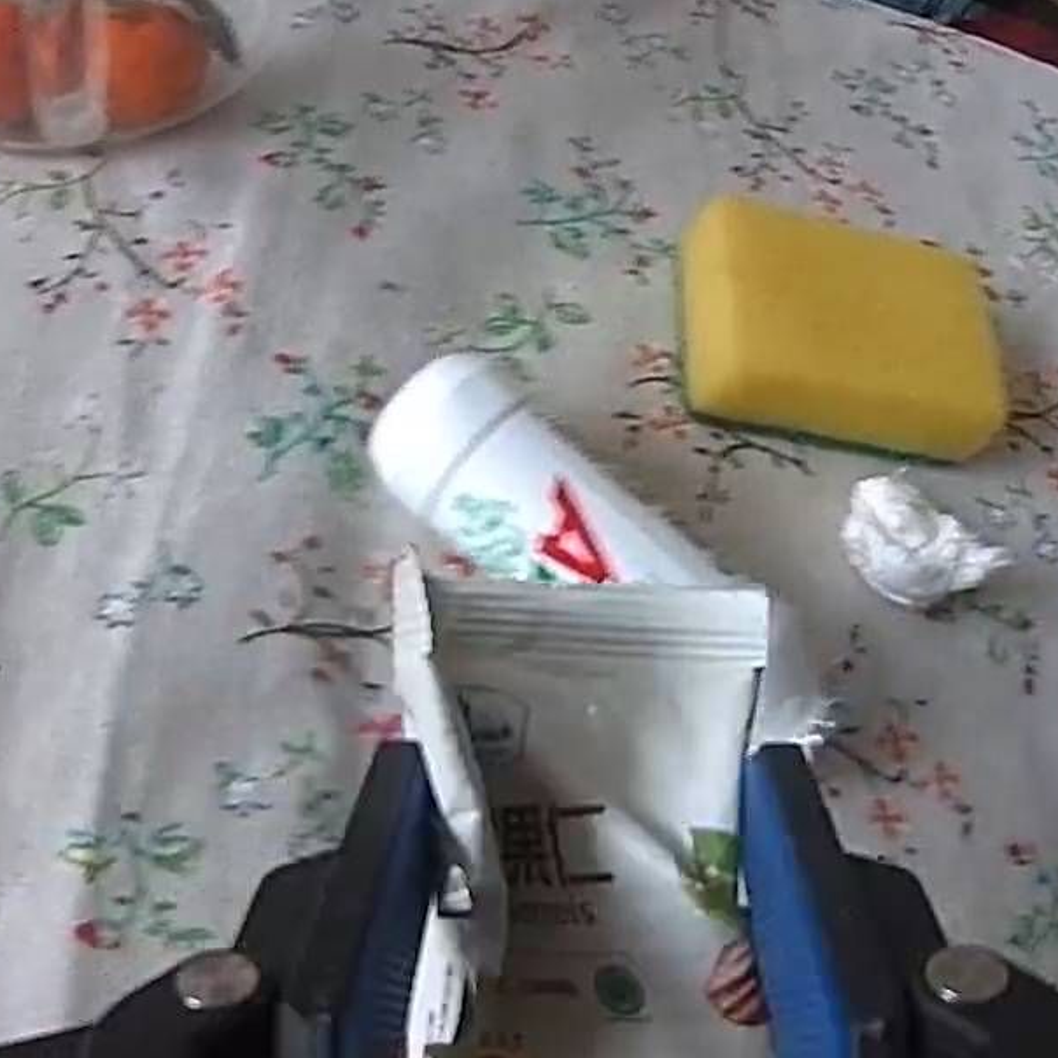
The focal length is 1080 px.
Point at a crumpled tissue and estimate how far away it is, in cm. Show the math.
Location: (915, 545)
Edge pixels: (848, 506), (971, 593)
Apparent span = sqrt((971 - 848)^2 + (593 - 506)^2) = 151 px
Real span ≈ 3.8 cm
Depth = focal length * real span / apparent span = 1080 * 3.8 / 151 = 27.2 cm
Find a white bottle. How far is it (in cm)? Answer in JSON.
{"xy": [521, 493], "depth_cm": 21.9}
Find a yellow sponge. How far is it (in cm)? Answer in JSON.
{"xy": [845, 352], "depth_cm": 26.8}
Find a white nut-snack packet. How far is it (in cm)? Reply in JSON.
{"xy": [591, 685], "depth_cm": 11.9}
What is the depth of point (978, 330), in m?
0.29
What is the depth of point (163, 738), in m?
0.20
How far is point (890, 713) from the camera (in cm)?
25.6
